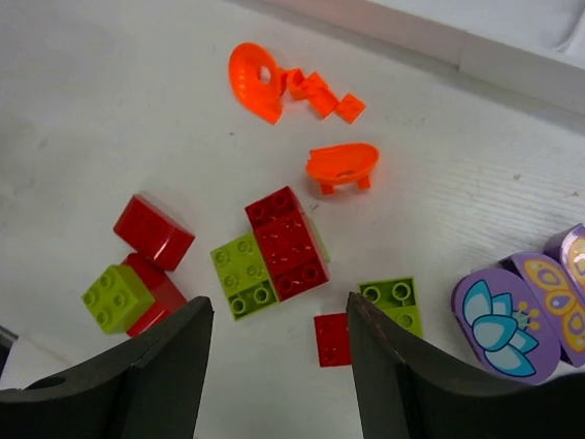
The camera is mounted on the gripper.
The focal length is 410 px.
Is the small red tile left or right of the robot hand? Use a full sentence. Relative to my fingers, the small red tile is on my right.
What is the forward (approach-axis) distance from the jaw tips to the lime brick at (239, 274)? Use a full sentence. The gripper's remaining advance to be level with the lime brick at (239, 274) is 68 millimetres.
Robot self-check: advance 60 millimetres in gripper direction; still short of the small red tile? No.
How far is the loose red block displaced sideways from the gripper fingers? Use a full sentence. The side-to-side move that centers the gripper on the loose red block is 95 millimetres left.
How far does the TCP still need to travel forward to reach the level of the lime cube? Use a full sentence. Moving straight along its axis, the tool tip reaches the level of the lime cube after 58 millimetres.
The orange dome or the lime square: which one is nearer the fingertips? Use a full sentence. Of the orange dome and the lime square, the one closer to the gripper's fingertips is the lime square.
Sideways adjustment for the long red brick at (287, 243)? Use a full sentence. The left-right offset of the long red brick at (287, 243) with respect to the end effector is 2 millimetres right.
